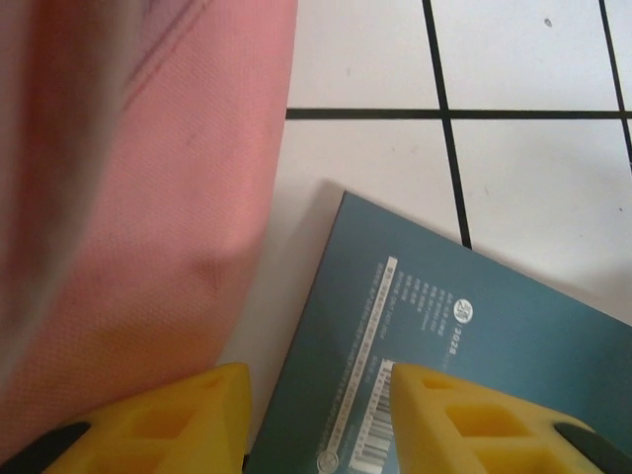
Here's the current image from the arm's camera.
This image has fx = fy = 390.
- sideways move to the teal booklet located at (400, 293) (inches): right by 1
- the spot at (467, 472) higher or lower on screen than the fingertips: lower
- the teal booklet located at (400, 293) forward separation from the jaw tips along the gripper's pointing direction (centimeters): 3
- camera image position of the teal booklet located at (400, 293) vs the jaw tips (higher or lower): higher
